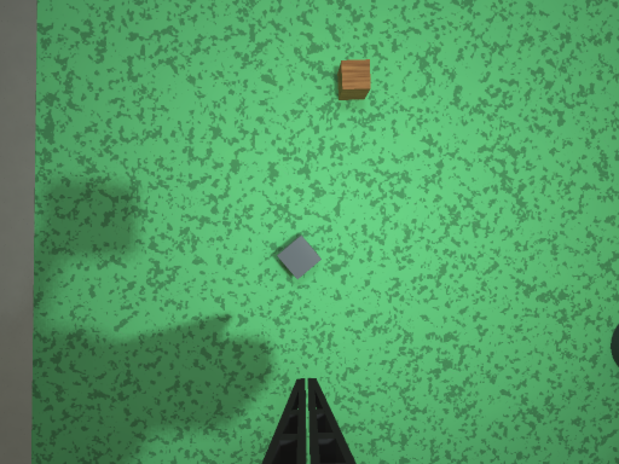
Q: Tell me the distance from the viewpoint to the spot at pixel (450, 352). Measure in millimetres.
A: 399 mm
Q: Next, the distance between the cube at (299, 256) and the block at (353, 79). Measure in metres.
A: 0.209 m
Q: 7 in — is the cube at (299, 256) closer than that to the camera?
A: No
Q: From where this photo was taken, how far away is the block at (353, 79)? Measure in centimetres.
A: 34.7 cm
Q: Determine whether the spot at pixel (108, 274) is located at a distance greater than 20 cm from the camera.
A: Yes
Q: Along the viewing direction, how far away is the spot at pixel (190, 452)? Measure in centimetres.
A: 39.1 cm
